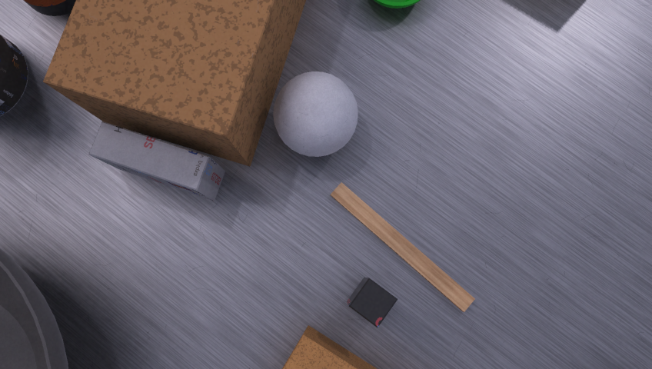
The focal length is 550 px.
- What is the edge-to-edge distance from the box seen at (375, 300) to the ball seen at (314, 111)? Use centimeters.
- Approximately 8.4 centimeters
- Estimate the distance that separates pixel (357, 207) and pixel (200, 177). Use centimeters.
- Approximately 11.0 centimeters
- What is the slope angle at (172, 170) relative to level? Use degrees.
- Approximately 0 degrees
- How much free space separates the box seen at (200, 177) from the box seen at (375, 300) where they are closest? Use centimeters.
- Approximately 11.6 centimeters
